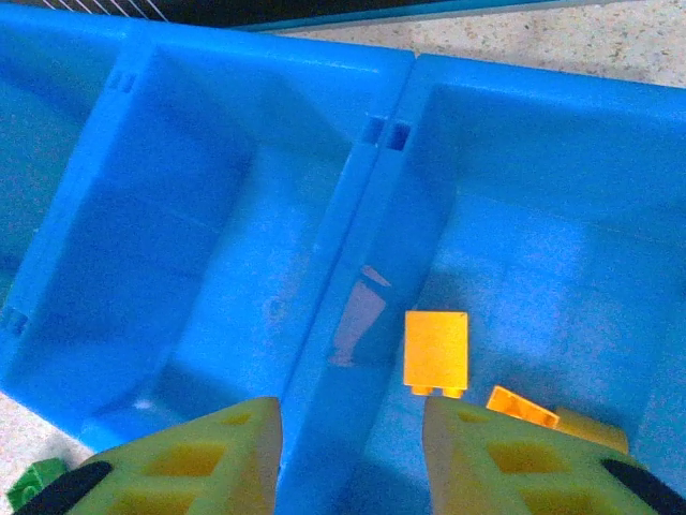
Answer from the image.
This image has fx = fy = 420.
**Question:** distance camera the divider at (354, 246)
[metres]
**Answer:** 0.157m

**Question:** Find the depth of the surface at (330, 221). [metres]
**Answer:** 0.162m

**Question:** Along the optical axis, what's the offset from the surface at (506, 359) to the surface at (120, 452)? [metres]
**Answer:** -0.164m

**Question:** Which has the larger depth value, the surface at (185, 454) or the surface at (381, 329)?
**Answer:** The surface at (381, 329)

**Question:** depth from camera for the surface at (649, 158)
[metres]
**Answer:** 0.158m

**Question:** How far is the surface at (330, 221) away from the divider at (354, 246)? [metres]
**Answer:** 0.014m

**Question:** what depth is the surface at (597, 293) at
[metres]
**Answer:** 0.223m

